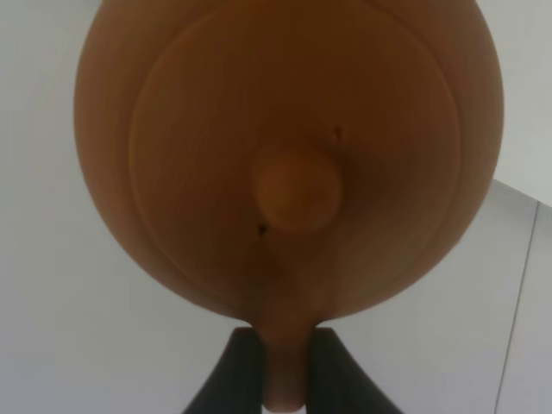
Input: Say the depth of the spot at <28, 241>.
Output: 28.1 centimetres
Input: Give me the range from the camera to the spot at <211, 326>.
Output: 32.5 centimetres
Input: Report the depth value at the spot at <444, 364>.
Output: 33.5 centimetres
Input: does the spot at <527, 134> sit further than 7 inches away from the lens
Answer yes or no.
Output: yes
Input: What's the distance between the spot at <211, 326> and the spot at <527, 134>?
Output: 20.7 centimetres
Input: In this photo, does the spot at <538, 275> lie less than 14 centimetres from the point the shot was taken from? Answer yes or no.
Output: no
